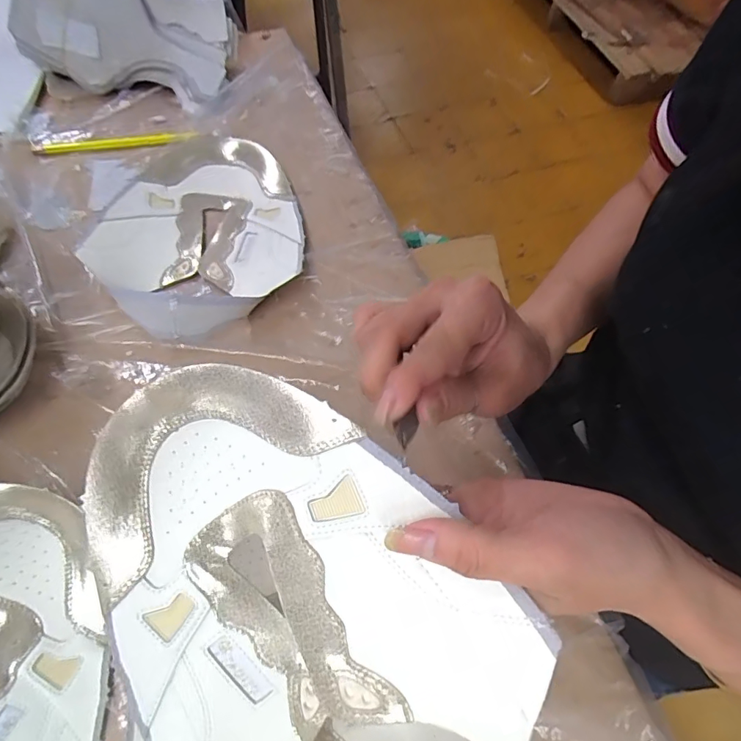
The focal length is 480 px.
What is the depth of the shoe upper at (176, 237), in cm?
40.7
